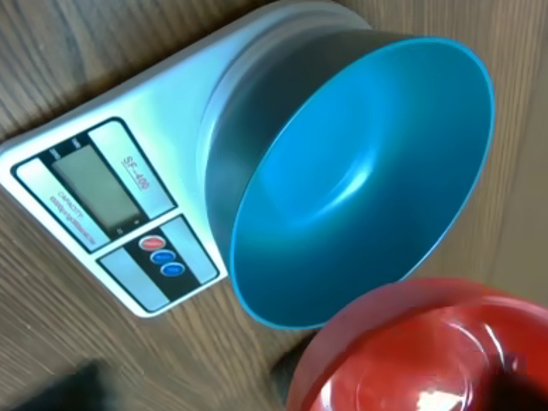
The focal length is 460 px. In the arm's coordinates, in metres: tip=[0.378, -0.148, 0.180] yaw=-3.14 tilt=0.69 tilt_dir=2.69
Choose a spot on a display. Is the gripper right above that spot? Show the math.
Display: pixel (86, 175)
Going straight down, the gripper lands at: (56, 71)
Offset right in the image ≈ -0.005 m, ignoring height (the point only appears right of the landing spot because of the viewpoint)
Offset up in the image ≈ -0.045 m
Image right, in the arm's axes = (cos(yaw), sin(yaw)) = (cos(-3.14), sin(-3.14)) = (-1.000, -0.002)
Image up, in the arm's axes = (-sin(yaw), cos(yaw)) = (0.002, -1.000)
Move = offset right × image right + offset up × image up = -0.005 × (-1.000, -0.002) + (-0.045) × (0.002, -1.000) = (0.005, 0.045) m
New position = tip + move = (0.378, -0.148) + (0.005, 0.045) = (0.383, -0.103) m
Length of the move = √(0.005² + 0.045²) = 0.045 m
Lined up (within 0.02 m)? 0.045 ≥ 0.02, so no
